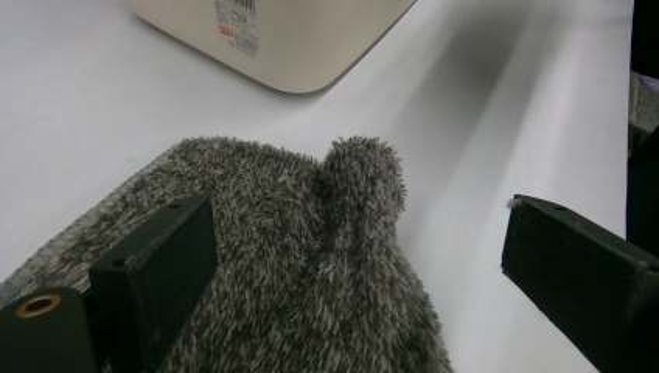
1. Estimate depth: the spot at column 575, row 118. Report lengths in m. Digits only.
0.243
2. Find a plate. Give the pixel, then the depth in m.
not found
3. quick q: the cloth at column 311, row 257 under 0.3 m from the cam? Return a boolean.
true
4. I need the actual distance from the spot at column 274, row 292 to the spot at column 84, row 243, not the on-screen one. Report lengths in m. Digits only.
0.066
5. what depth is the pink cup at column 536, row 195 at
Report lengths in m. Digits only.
not visible
